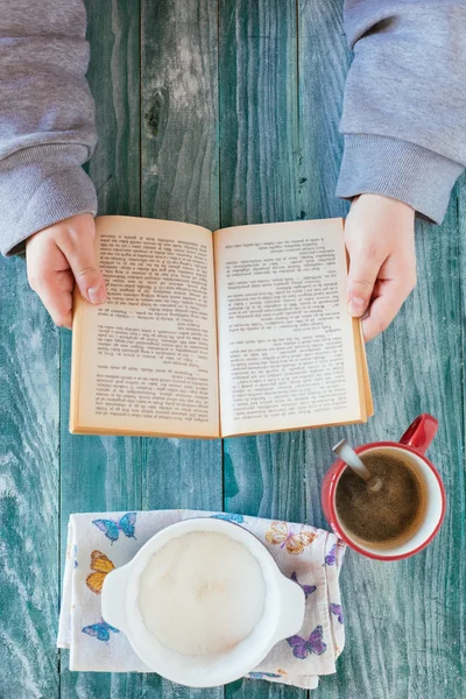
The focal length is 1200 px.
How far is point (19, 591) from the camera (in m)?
0.976
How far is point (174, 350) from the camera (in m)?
0.921
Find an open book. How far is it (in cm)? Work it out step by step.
Location: (217, 332)
Edge pixels: (72, 339), (359, 325)
Size in pixels = sqrt((359 - 72)**2 + (339 - 325)**2) = 287 px
Physical size ~ 22.2 cm
Depth = focal length * physical size / size in pixels = 1200 * 22.2 / 287 = 92.8 cm
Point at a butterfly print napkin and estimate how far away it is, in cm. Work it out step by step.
Location: (126, 541)
Edge pixels: (63, 583), (340, 601)
Size in pixels = sqrt((340 - 63)**2 + (601 - 583)**2) = 278 px
Physical size ~ 22.1 cm
Depth = focal length * physical size / size in pixels = 1200 * 22.1 / 278 = 95.4 cm
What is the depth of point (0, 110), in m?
0.905
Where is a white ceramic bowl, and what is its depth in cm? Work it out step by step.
Location: (209, 664)
Edge pixels: (101, 606), (302, 618)
Size in pixels = sqrt((302 - 101)**2 + (618 - 606)**2) = 201 px
Physical size ~ 15.4 cm
Depth = focal length * physical size / size in pixels = 1200 * 15.4 / 201 = 91.9 cm
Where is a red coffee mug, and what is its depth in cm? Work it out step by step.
Location: (423, 470)
Edge pixels: (360, 552), (436, 419)
Size in pixels = sqrt((436 - 360)**2 + (552 - 419)**2) = 153 px
Physical size ~ 11.6 cm
Depth = focal length * physical size / size in pixels = 1200 * 11.6 / 153 = 91.0 cm
